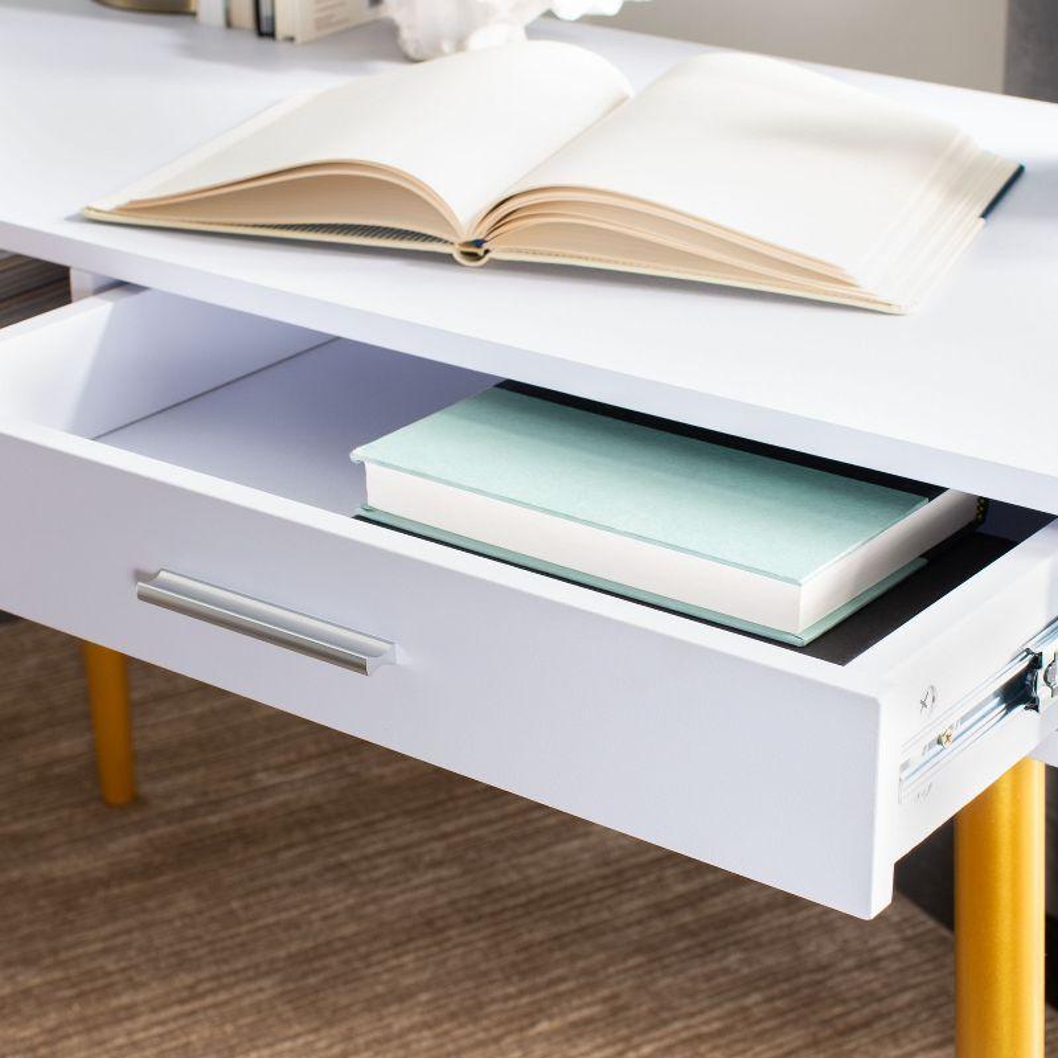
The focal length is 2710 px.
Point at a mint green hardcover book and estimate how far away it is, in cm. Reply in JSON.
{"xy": [655, 509], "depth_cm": 84.1}
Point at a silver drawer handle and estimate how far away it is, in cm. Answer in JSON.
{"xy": [266, 623], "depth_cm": 83.7}
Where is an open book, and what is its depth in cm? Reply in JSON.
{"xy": [601, 173], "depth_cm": 90.6}
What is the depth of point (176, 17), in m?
1.272
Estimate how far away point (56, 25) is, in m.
1.250
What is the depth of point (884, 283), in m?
0.884
